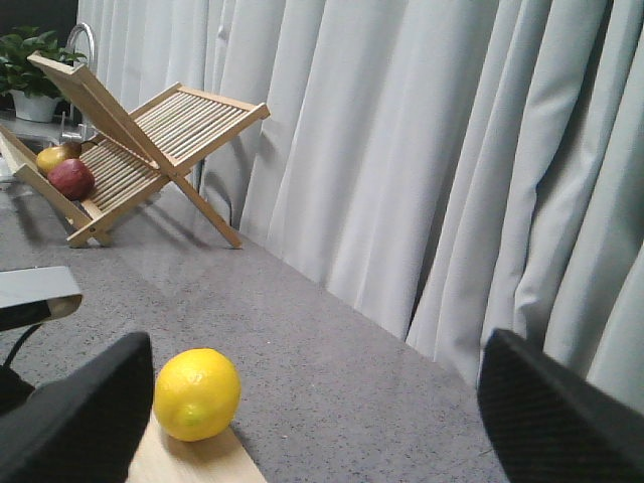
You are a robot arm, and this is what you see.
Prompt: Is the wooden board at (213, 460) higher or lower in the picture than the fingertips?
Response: lower

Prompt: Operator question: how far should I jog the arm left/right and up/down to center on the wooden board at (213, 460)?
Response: 8.0 cm to the left / 21.5 cm down

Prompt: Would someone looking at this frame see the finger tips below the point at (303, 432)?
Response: no

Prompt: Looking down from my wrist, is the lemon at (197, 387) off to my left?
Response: yes

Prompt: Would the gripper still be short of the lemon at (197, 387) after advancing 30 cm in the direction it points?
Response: no

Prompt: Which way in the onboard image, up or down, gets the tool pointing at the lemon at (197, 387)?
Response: down

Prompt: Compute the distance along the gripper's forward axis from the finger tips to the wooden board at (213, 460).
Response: approximately 18.5 cm

